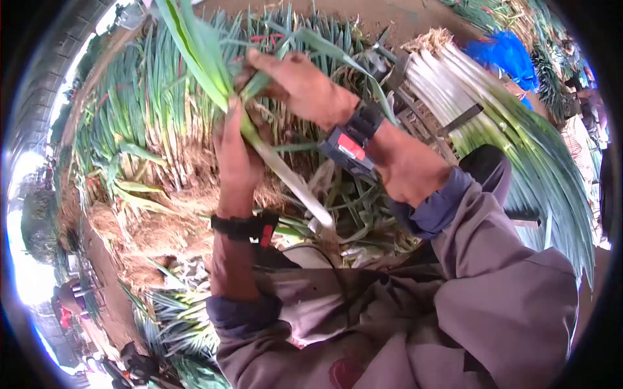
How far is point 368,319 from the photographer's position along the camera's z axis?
339mm

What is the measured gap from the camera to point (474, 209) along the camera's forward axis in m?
0.19

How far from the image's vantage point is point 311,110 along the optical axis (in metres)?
0.24

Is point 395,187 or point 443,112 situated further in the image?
point 443,112

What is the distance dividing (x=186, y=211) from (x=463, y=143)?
1016 mm

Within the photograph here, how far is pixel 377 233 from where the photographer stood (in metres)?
0.66

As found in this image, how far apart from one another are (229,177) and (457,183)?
1.023 feet

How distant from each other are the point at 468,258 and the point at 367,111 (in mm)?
218

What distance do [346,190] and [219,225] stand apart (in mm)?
489

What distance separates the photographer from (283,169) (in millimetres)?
338

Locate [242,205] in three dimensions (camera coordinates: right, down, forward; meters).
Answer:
(-0.102, 0.017, 0.285)

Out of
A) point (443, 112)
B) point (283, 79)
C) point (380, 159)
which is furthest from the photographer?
point (443, 112)

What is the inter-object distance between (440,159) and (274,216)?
26.8 cm

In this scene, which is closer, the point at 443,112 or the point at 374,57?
the point at 443,112

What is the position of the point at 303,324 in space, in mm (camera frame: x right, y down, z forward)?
(-16, 271, 350)

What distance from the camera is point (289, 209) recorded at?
737 millimetres

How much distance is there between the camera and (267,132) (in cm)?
28.7

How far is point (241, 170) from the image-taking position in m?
0.27

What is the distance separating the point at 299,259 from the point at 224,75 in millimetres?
472

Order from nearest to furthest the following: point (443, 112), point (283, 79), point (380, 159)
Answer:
point (283, 79), point (380, 159), point (443, 112)

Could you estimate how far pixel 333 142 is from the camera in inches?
8.41

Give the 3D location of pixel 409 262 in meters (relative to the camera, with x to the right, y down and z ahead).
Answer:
(0.291, 0.203, 0.515)
